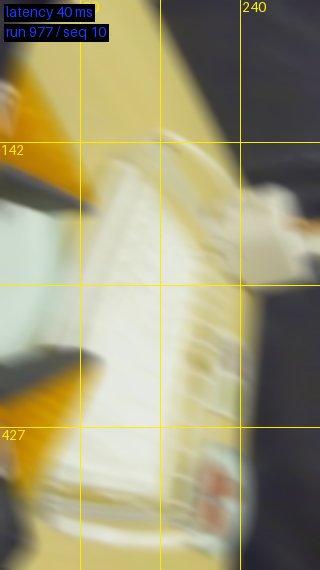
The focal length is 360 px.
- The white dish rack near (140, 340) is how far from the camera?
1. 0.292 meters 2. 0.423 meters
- 2. 0.423 meters
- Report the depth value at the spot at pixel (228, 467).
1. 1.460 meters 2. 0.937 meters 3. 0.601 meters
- 3. 0.601 meters
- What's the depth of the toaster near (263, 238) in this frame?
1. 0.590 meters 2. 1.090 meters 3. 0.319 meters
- 1. 0.590 meters
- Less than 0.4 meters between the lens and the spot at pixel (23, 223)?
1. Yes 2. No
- 1. Yes
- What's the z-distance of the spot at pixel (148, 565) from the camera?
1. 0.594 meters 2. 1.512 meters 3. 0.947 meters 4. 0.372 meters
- 4. 0.372 meters
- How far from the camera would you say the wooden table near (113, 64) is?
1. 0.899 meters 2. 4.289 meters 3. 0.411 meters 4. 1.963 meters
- 3. 0.411 meters
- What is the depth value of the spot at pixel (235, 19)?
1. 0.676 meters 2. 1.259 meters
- 1. 0.676 meters
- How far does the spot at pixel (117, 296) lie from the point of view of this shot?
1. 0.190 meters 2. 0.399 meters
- 2. 0.399 meters
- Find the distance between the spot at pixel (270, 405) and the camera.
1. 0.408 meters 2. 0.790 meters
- 2. 0.790 meters
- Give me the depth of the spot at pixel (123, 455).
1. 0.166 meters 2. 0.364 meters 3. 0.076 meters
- 2. 0.364 meters
